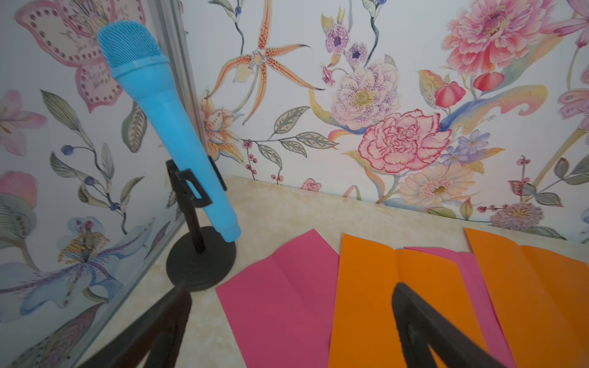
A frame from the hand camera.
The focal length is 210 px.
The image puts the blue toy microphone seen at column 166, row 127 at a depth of 21 centimetres.
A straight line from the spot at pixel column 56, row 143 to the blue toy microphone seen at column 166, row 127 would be 16 centimetres long.
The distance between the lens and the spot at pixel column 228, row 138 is 49 centimetres.
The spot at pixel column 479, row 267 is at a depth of 38 centimetres.
